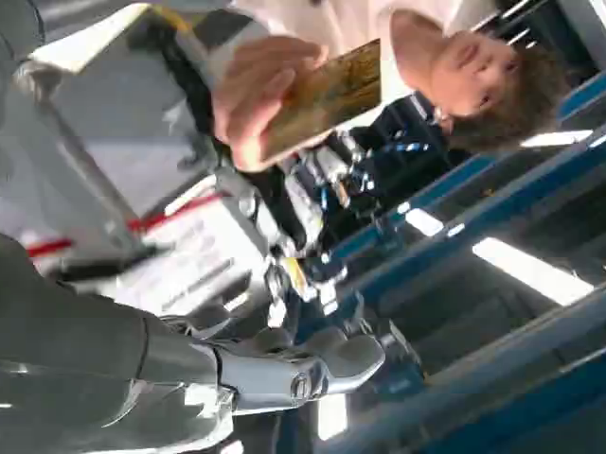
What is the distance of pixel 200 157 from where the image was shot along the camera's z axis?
203.4 centimetres

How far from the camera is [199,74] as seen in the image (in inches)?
83.32

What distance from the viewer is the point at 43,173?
130.9cm

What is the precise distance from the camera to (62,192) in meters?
1.318

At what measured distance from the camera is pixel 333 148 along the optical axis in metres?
4.497

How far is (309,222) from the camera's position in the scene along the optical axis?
6.983 feet

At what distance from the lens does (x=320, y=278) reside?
2.394 meters

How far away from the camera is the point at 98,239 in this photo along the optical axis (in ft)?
4.353

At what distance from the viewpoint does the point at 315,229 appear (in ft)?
7.111
